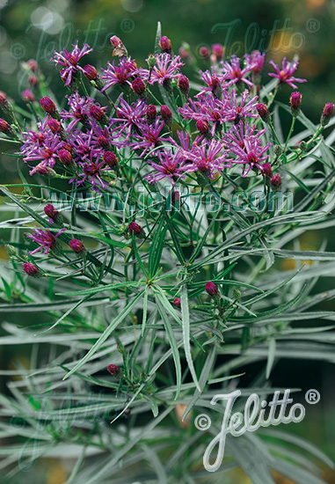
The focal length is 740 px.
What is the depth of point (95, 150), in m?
0.350
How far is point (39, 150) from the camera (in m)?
0.353
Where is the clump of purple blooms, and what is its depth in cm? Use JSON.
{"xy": [151, 123], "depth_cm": 35.1}
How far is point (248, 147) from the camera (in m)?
0.343
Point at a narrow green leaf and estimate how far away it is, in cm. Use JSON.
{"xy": [105, 334], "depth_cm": 33.1}
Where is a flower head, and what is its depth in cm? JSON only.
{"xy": [70, 61], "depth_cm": 36.3}
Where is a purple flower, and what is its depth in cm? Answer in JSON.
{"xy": [247, 147], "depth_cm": 34.3}
